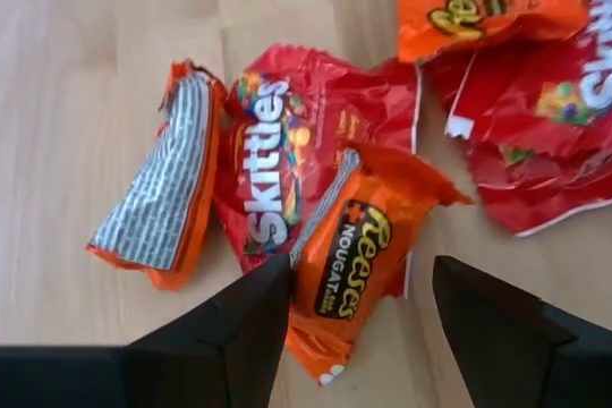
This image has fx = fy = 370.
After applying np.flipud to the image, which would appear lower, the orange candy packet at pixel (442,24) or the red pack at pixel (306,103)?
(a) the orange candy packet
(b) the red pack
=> (a)
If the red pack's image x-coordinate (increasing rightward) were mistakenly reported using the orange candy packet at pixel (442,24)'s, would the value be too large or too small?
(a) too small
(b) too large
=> (b)
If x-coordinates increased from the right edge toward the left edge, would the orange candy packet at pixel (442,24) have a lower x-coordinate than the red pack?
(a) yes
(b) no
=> (a)
